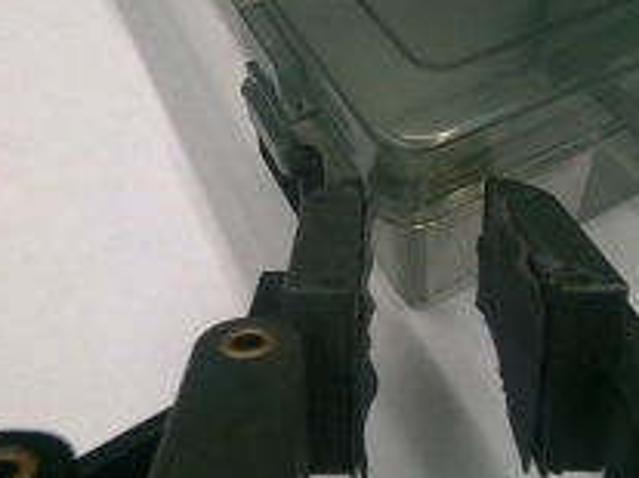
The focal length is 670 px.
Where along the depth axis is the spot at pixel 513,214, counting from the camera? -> 8.4 cm
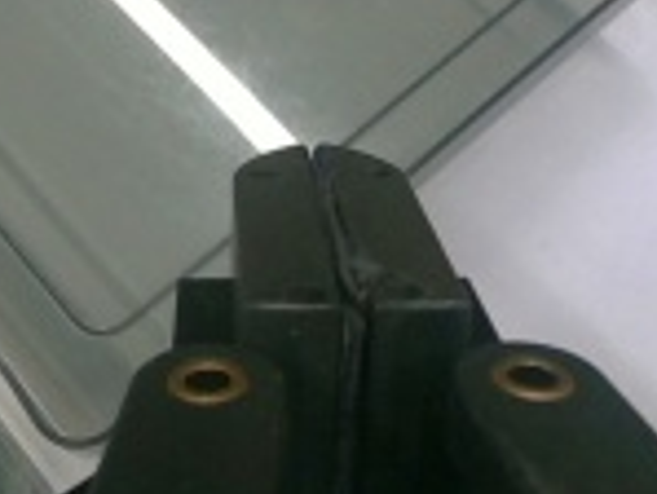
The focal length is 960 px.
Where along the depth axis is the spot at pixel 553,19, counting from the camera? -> 19.2 cm
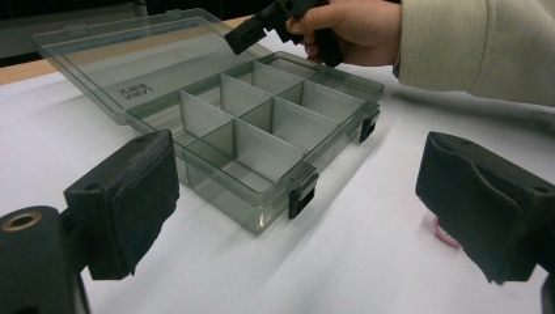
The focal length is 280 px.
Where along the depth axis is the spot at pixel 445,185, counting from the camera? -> 8.4 cm
